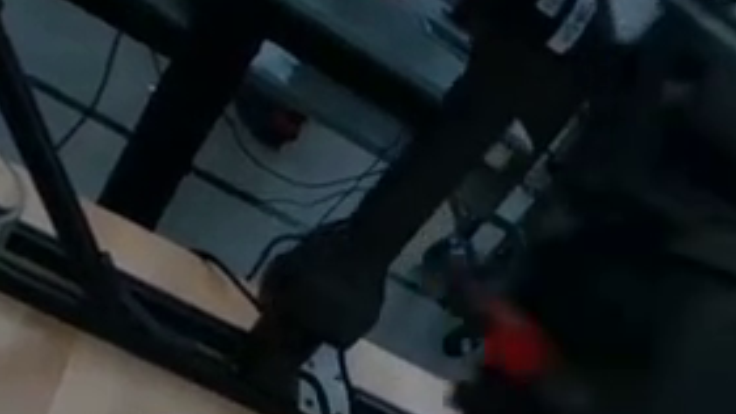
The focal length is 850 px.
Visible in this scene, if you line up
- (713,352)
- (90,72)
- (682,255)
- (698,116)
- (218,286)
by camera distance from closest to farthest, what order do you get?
(713,352) → (682,255) → (698,116) → (218,286) → (90,72)

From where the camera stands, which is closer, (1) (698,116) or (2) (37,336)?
(1) (698,116)

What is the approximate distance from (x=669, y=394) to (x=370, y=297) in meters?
0.449

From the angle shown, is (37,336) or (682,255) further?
(37,336)

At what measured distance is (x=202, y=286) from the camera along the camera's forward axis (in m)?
0.787

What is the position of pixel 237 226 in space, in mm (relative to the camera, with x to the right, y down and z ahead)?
(-408, 63, 2623)

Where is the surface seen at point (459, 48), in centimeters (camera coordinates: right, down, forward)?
(12.8, -22.5, 129.0)

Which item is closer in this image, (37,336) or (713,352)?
(713,352)

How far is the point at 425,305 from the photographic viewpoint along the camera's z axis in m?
2.980

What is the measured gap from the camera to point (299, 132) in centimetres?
335.2

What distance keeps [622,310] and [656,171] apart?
0.166 ft

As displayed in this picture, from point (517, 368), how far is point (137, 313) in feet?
1.507

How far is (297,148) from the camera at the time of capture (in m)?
3.363

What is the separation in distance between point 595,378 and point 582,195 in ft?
0.201

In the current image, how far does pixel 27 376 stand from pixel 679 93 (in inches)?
19.08

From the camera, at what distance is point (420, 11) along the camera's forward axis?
1327 mm

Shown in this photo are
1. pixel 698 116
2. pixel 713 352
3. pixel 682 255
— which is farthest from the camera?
pixel 698 116

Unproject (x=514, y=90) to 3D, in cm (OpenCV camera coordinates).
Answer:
(8.6, -6.8, 53.5)

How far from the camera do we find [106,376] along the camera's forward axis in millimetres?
632

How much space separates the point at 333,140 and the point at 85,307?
2834mm

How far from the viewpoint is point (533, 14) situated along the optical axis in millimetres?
507

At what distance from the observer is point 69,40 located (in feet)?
9.569

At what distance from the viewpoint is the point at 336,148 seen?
3455 millimetres
